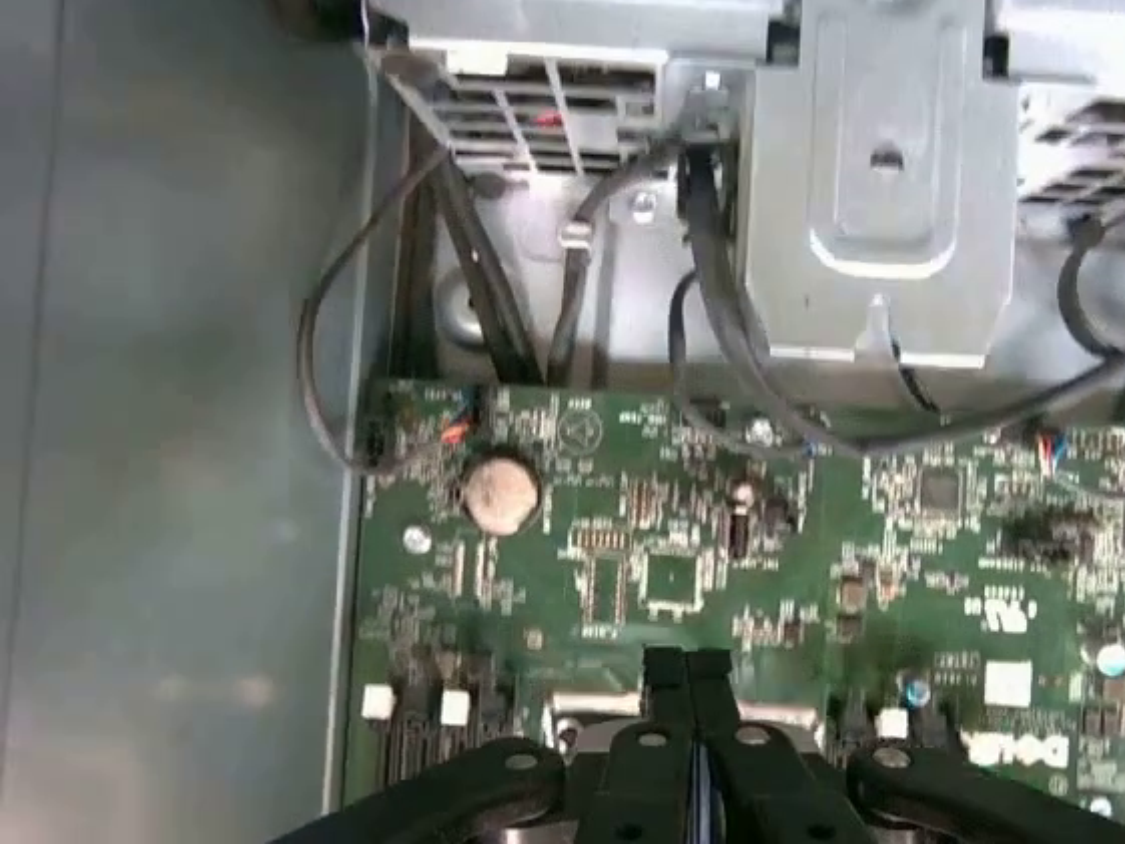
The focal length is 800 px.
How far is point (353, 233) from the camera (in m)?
0.209
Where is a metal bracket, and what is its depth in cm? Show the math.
Location: (879, 161)
Edge pixels: (753, 128), (1015, 139)
Size in pixels = sqrt((1015 - 753)^2 + (139 - 128)^2) = 262 px
True size: about 4.8 cm
Distance = focal length * true size / size in pixels = 800 * 4.8 / 262 = 14.7 cm
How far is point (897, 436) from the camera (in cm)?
21.4
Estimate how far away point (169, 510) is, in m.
0.135
